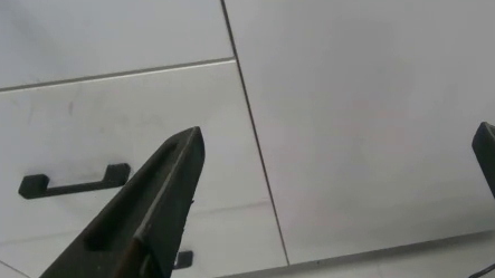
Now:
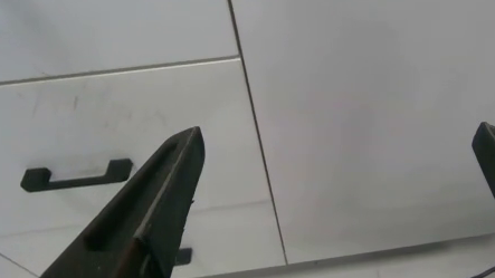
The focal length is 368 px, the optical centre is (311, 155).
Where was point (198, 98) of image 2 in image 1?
[194, 101]
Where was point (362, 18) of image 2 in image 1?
[357, 17]
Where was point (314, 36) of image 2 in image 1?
[309, 36]
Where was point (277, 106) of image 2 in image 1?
[274, 107]
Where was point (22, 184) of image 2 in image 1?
[20, 191]
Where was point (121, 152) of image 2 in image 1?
[118, 157]
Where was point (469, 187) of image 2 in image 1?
[469, 183]
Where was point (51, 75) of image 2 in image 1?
[45, 81]
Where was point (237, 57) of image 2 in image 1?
[232, 59]
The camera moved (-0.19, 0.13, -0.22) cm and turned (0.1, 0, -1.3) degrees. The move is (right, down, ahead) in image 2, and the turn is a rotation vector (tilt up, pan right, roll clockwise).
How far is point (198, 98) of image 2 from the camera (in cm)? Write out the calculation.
Same point in image 1: (194, 101)
Lens distortion: small
Corrected for the turn = (194, 101) rotated by (-0.1, 0, 1.3) degrees = (195, 99)
Parallax in x = 195 - 198 = -3 px, too small to triangulate
Estimated depth ≈ 32.8 cm
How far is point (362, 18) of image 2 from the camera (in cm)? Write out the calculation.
Same point in image 1: (357, 17)
Lens distortion: small
Corrected for the turn = (357, 17) rotated by (-0.1, 0, 1.3) degrees = (360, 19)
Parallax in x = 360 - 362 = -2 px, too small to triangulate
Estimated depth ≈ 29.2 cm
